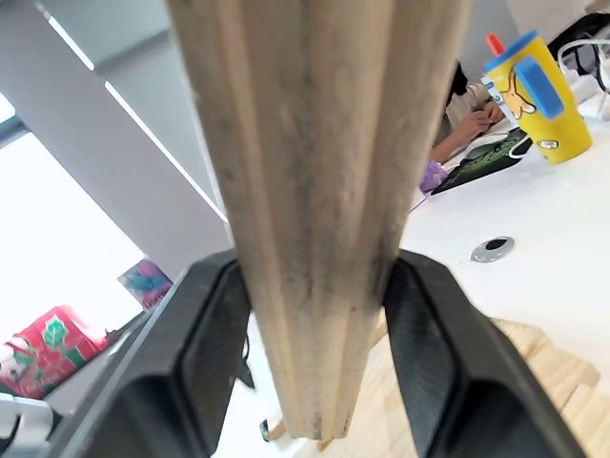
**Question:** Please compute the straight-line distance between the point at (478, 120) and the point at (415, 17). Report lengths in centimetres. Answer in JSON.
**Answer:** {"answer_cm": 111.1}

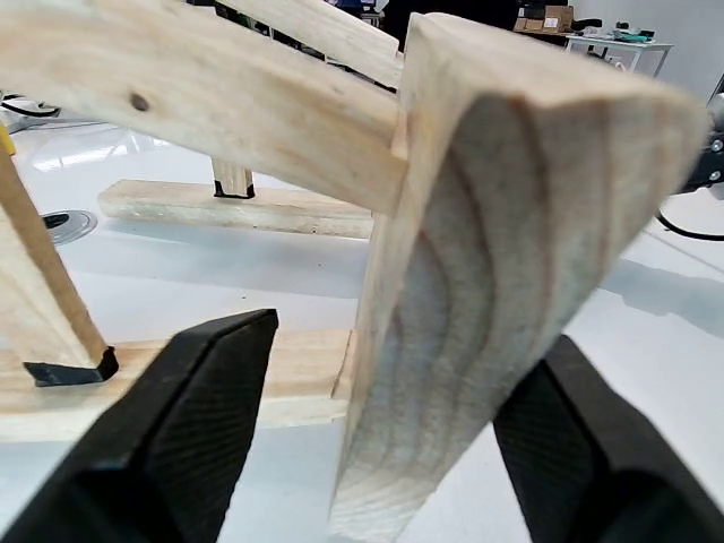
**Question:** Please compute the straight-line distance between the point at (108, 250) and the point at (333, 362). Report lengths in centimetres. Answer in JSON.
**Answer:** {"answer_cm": 21.1}

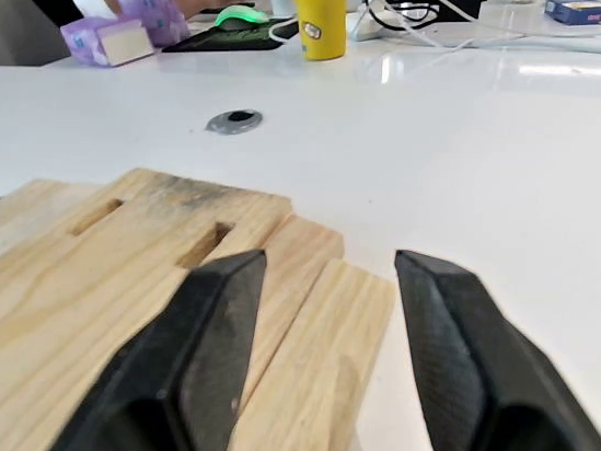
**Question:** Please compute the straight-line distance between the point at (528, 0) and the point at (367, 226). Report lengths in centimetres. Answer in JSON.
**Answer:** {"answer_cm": 79.7}

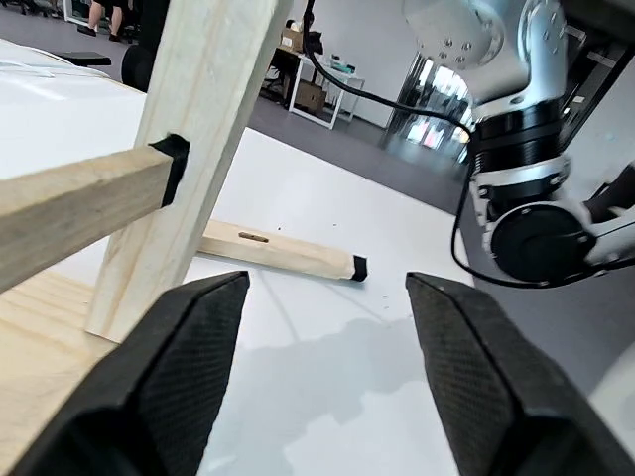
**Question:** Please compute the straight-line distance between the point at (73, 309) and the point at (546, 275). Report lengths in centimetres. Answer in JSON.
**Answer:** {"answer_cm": 34.9}

